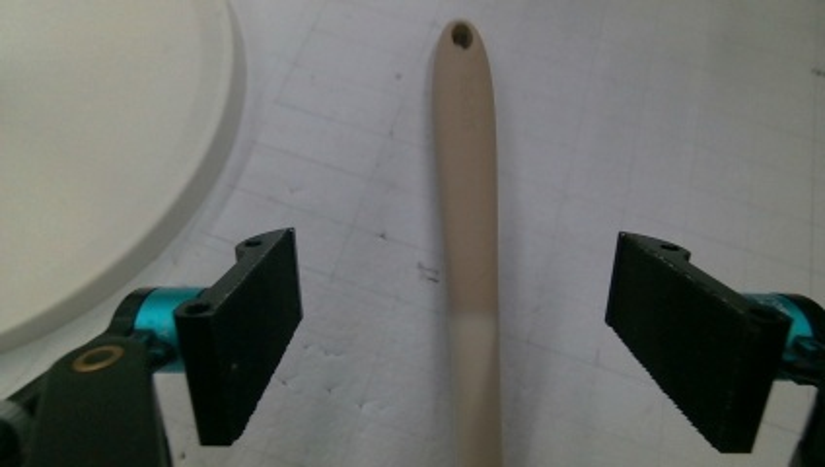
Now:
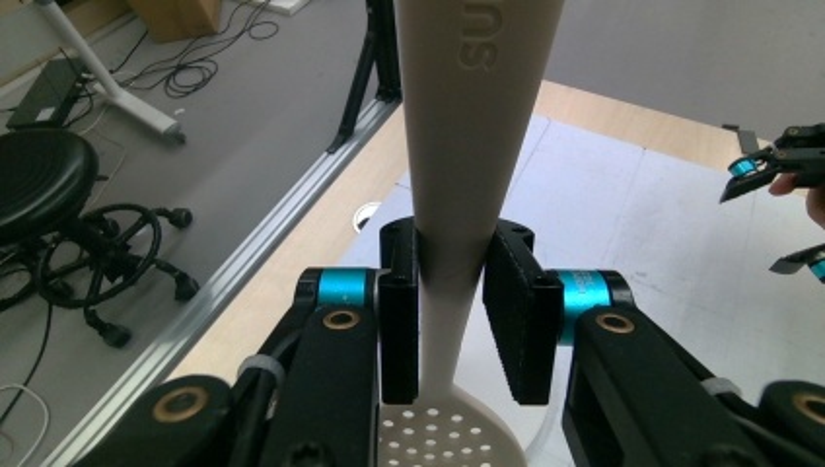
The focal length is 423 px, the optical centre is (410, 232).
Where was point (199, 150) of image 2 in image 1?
out of view
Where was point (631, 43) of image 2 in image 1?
out of view
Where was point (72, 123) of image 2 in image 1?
out of view
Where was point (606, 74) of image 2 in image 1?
out of view
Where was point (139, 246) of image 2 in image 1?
out of view
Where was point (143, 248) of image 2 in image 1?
out of view
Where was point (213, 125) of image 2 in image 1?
out of view
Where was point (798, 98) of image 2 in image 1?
out of view
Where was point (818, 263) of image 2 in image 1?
out of view
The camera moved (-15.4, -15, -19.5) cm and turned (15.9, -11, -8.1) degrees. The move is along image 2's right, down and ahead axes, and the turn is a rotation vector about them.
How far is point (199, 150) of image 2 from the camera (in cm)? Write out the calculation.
Match in image 1: out of view, so can't triangulate
Depth by eye: about 148.9 cm
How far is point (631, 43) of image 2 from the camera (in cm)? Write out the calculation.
Match in image 1: out of view, so can't triangulate
Depth by eye: about 169.1 cm
